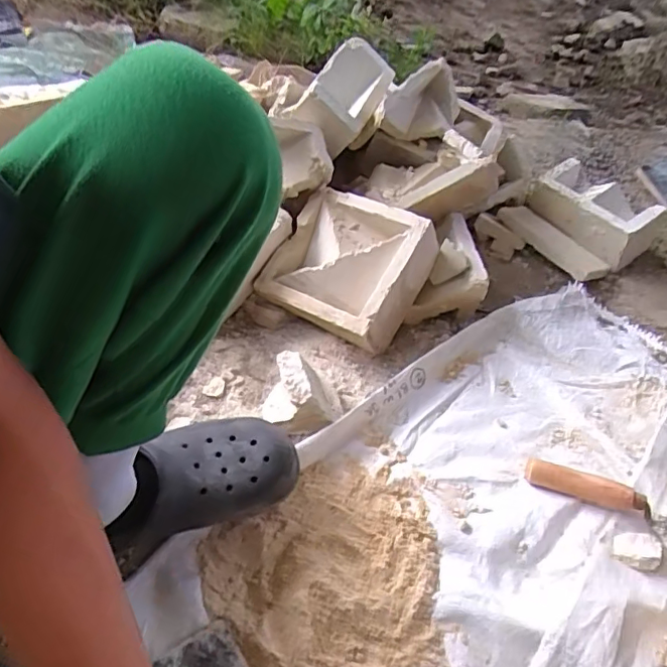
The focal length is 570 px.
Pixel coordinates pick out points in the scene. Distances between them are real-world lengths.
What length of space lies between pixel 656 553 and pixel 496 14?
2.43 metres

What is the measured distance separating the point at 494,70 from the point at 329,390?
1749 mm

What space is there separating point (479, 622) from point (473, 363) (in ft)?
1.16

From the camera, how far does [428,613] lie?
1.962 ft

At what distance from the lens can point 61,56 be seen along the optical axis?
1.30m

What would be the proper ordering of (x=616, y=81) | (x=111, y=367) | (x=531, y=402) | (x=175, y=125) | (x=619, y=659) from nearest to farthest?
(x=175, y=125) < (x=111, y=367) < (x=619, y=659) < (x=531, y=402) < (x=616, y=81)

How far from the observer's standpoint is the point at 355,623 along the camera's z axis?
1.930ft

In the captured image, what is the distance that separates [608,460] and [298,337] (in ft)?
1.47

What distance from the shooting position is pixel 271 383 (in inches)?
30.58

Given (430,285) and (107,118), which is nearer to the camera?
(107,118)

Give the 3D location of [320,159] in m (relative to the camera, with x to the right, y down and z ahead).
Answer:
(-0.019, -0.258, 0.842)

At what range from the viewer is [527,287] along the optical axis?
3.249 ft

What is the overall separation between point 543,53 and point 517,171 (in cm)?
147.4

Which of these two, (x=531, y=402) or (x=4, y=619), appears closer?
(x=4, y=619)

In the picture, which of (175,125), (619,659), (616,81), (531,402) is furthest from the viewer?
(616,81)

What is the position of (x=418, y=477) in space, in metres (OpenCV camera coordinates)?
(0.104, 0.175, 0.694)

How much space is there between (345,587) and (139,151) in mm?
496

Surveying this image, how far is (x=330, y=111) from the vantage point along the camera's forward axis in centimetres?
82.3

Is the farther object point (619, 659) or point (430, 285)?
point (430, 285)

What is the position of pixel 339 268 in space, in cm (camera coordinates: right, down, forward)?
(0.8, -9.4, 82.4)

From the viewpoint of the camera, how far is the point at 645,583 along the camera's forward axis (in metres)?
0.62

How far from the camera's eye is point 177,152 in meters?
0.28

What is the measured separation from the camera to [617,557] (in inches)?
25.47
